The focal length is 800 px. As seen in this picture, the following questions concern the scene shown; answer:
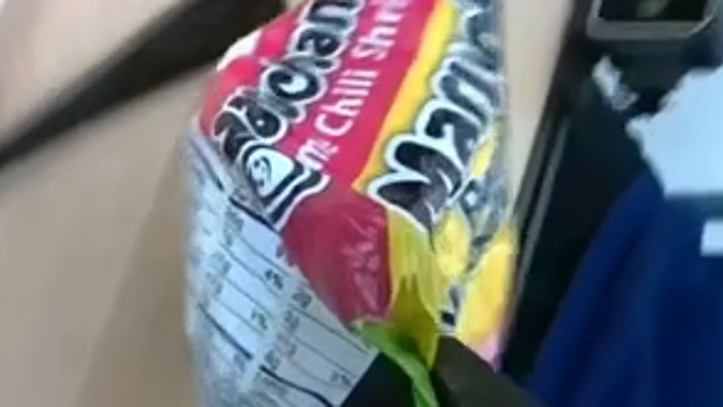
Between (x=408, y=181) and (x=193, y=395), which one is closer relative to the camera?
(x=408, y=181)

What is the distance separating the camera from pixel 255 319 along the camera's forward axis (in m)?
0.109

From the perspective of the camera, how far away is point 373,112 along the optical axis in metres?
0.110

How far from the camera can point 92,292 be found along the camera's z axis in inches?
6.44

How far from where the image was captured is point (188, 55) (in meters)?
0.175

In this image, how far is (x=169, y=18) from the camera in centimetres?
17.1

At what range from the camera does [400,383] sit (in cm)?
9.0

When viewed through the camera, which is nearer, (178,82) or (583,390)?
(178,82)

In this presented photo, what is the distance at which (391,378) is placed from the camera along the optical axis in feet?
0.296

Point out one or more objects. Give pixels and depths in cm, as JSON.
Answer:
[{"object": "packet", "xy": [349, 203], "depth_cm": 10.0}]

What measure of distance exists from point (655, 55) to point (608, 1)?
0.088 ft

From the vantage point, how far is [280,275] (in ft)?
0.346

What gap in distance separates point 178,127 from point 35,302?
4.9cm

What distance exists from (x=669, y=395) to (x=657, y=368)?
2.2 centimetres

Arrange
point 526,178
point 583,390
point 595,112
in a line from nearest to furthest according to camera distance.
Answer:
point 526,178, point 595,112, point 583,390

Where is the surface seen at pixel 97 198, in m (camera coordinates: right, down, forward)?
(-0.054, -0.001, 0.163)

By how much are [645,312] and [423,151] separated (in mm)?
517

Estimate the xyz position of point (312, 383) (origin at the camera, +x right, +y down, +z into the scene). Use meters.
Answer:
(-0.007, 0.024, 0.106)
